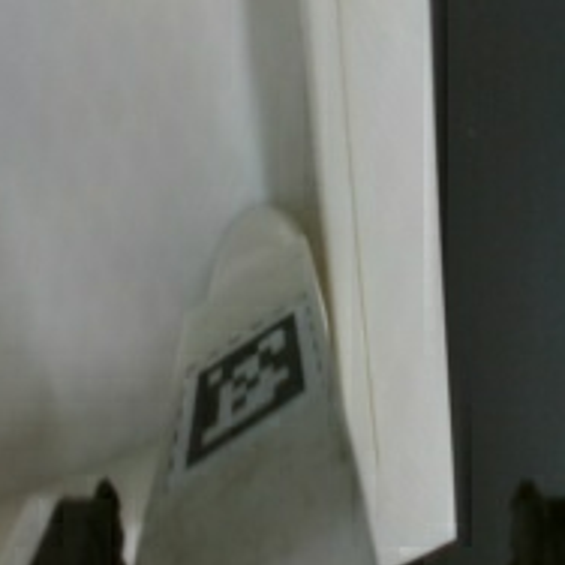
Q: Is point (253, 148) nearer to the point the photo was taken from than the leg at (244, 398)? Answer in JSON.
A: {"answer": false}
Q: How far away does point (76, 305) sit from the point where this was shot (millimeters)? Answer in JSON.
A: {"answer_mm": 139}
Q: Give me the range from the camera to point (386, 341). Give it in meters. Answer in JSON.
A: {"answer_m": 0.122}
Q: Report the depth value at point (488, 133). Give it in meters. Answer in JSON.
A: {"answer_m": 0.144}
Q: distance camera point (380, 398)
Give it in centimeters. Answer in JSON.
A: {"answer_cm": 12.5}
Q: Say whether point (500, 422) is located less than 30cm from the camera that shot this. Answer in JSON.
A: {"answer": true}
